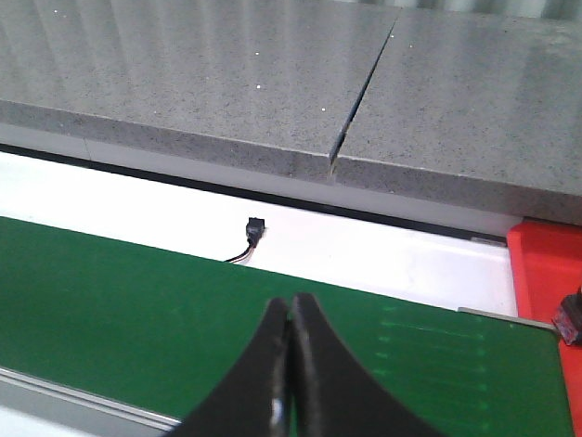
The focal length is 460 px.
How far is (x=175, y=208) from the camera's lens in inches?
23.70

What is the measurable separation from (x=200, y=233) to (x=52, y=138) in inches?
11.22

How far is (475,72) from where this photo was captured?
0.707 metres

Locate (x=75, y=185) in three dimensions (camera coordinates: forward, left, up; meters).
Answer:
(0.641, 0.302, 0.047)

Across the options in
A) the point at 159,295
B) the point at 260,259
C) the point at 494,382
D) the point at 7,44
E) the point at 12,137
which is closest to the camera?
the point at 494,382

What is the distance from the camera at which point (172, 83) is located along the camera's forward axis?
66.9 cm

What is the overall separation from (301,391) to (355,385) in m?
0.017

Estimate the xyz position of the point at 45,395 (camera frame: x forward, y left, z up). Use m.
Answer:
(0.349, 0.185, -0.133)

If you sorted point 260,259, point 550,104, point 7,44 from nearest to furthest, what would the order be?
point 260,259
point 550,104
point 7,44

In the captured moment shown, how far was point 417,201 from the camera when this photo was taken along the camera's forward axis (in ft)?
1.790

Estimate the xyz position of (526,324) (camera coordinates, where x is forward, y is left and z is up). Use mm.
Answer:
(377, -191, -85)

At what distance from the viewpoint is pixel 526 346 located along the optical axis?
14.32 inches

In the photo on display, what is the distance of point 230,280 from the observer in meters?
0.412

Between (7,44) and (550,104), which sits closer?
(550,104)

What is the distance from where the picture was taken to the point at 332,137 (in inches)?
21.77

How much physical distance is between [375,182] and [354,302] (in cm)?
18.5

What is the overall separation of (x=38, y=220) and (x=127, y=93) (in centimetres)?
21.0

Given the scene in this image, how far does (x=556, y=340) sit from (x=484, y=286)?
0.441 ft

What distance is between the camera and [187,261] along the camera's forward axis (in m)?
0.430

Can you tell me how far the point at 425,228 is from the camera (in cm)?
56.9

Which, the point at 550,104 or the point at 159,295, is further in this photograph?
the point at 550,104

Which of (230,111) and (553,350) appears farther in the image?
(230,111)

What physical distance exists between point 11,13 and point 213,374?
0.934 meters
